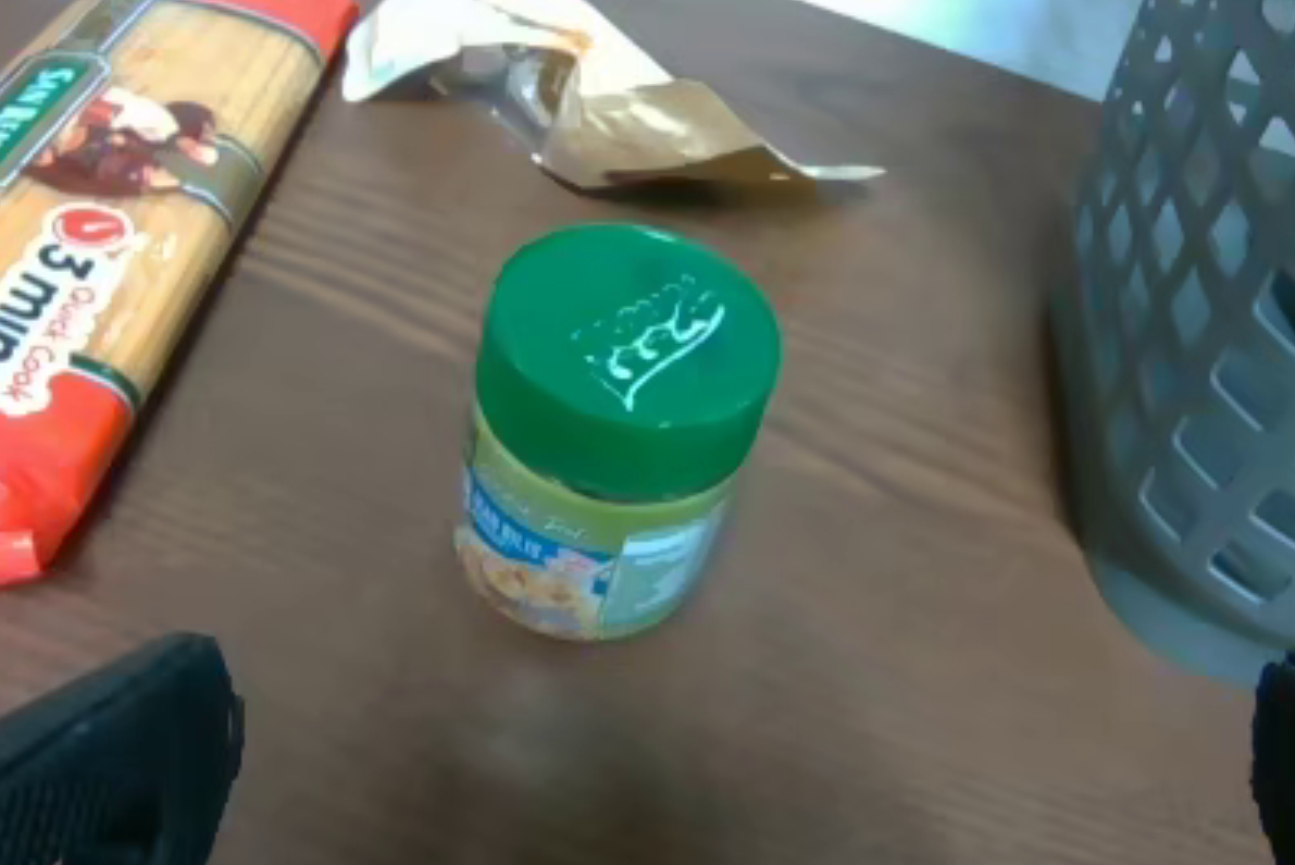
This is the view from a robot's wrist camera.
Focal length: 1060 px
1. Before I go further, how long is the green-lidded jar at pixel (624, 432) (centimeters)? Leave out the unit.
10.1
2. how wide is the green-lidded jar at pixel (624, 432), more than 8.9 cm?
no
